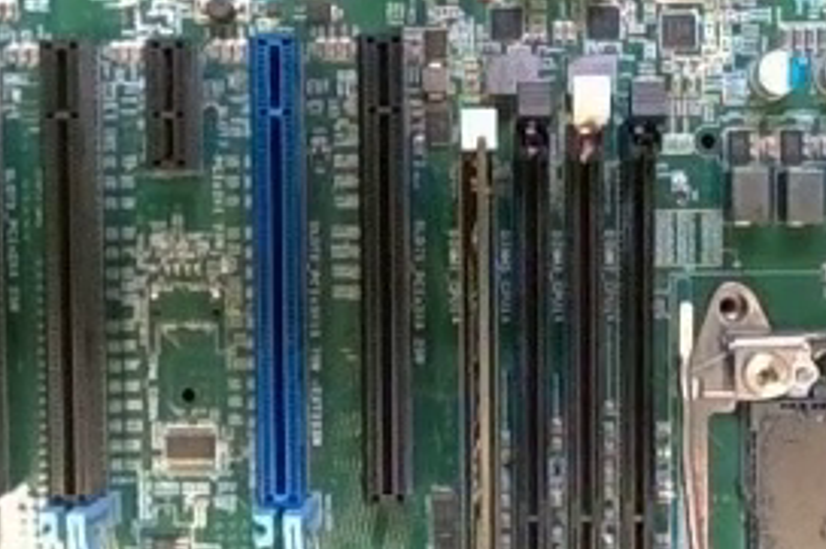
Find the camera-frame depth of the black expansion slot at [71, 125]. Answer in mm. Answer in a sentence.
The camera is separated from the black expansion slot at [71, 125] by 225mm.
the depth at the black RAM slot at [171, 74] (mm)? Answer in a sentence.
The range from the camera to the black RAM slot at [171, 74] is 226mm.
